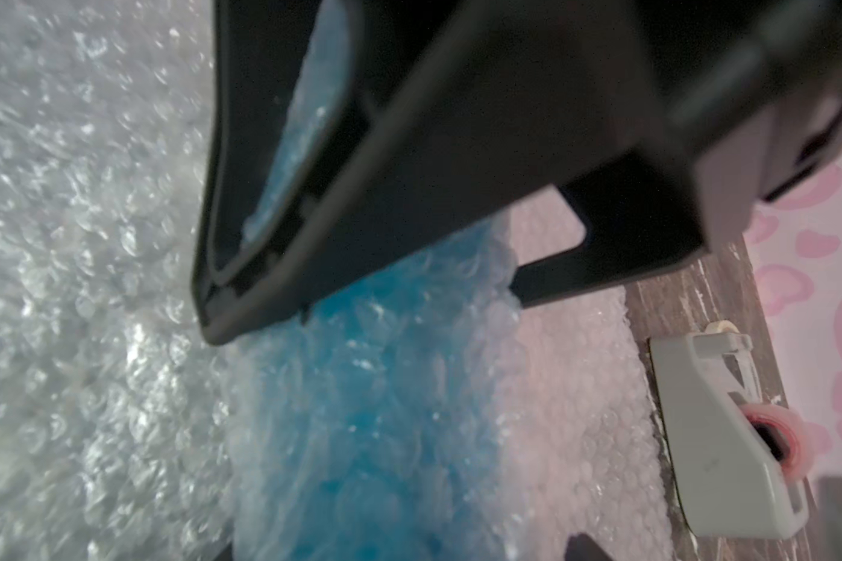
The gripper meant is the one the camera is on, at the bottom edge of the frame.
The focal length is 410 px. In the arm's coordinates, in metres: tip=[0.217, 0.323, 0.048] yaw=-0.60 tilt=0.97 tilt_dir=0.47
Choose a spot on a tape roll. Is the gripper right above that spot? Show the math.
Tape roll: at (776, 423)
Going straight down, the gripper lands at: (338, 537)
Error right in the image: about 0.249 m
Error up in the image: about 0.047 m
Image right, in the arm's axes = (cos(yaw), sin(yaw)) = (cos(-0.60), sin(-0.60)) = (0.825, -0.565)
Image up, in the arm's axes = (-sin(yaw), cos(yaw)) = (0.565, 0.825)
Move = error right * image right + error up * image up = 0.249 * (0.825, -0.565) + 0.047 * (0.565, 0.825) = (0.232, -0.102) m
New position = tip + move = (0.217, 0.323) + (0.232, -0.102) = (0.449, 0.221) m
Length of the move = sqrt(0.232^2 + (-0.102)^2) = 0.253 m
Lined up (within 0.02 m)? 0.253 >= 0.02, so no
